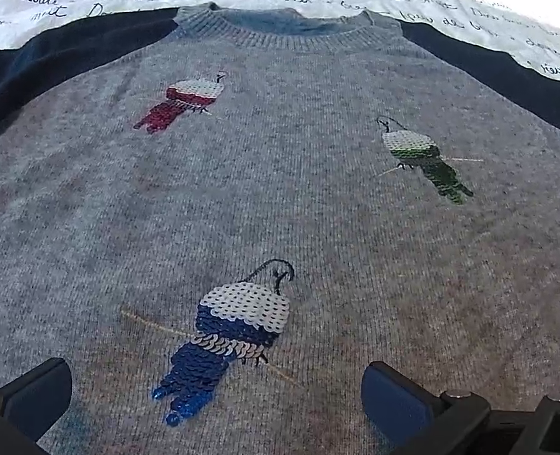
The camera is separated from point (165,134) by 26.4 cm.
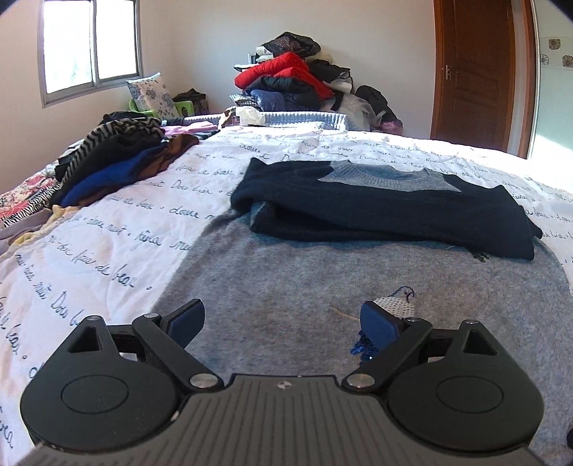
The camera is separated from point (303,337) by 17.2 cm.
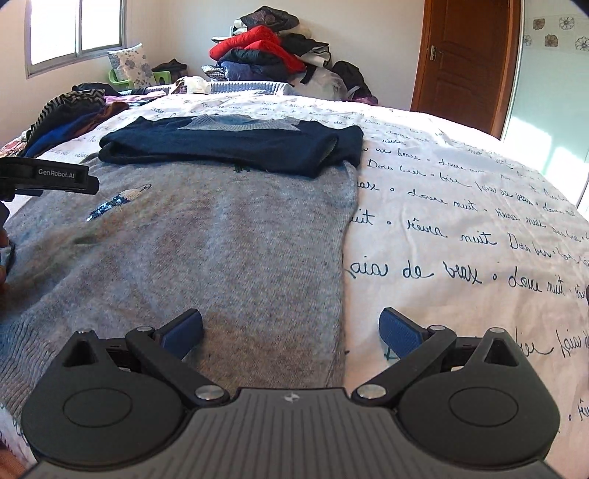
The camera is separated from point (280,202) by 25.6 cm.
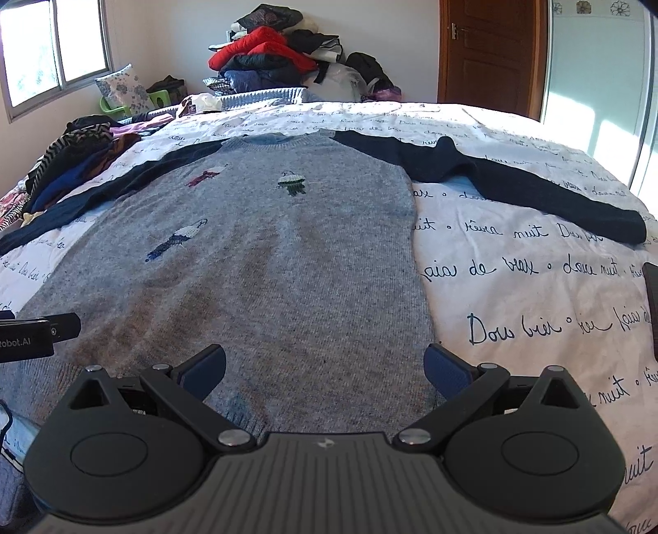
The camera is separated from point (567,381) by 6.7 cm.
